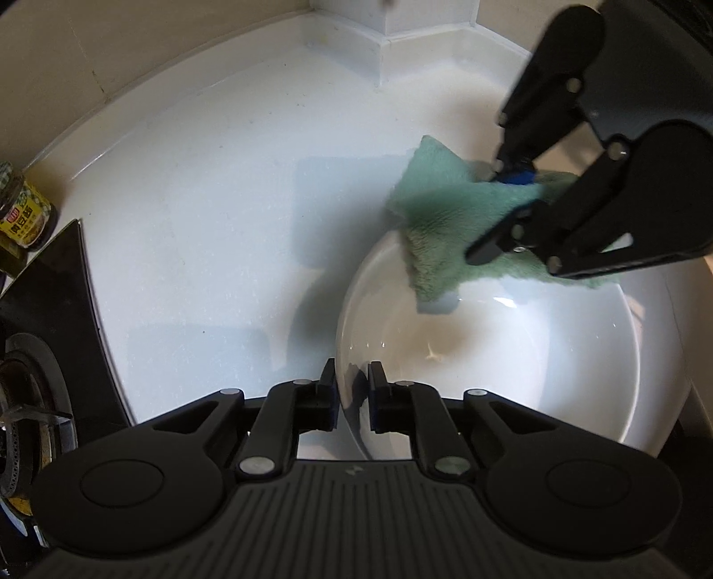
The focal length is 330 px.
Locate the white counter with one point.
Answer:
(201,223)

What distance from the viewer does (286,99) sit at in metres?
0.373

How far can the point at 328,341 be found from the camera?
0.255 meters

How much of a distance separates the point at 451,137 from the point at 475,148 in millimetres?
31

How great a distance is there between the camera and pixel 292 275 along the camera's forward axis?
0.277 meters

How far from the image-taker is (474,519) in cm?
4.4

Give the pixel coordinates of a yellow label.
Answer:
(26, 209)

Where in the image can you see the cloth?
(450, 214)

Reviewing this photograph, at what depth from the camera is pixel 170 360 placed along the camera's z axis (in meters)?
0.246

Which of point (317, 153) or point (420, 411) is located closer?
point (420, 411)

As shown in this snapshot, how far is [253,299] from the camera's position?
0.881ft

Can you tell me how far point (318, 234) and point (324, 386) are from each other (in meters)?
0.206

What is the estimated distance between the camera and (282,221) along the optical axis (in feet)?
0.977

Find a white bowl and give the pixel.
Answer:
(511,356)

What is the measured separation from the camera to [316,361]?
0.814 ft

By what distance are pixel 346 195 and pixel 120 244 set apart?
25.2cm

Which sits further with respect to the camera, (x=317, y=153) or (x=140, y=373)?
(x=317, y=153)

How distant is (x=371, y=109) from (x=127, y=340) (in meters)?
0.374

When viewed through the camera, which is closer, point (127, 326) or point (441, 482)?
point (441, 482)

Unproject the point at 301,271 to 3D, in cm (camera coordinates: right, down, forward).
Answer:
(-4.6, -1.9, 27.8)

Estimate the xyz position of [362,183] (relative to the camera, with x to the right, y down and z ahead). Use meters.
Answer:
(0.007, -0.109, 0.314)
